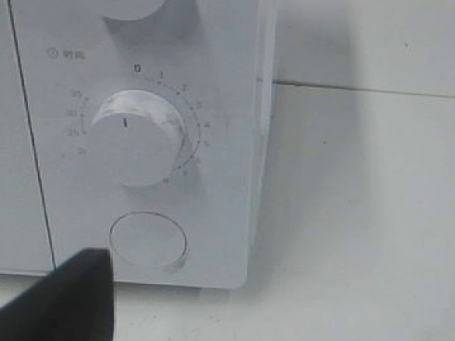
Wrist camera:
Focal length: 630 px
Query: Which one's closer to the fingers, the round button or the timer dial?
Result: the timer dial
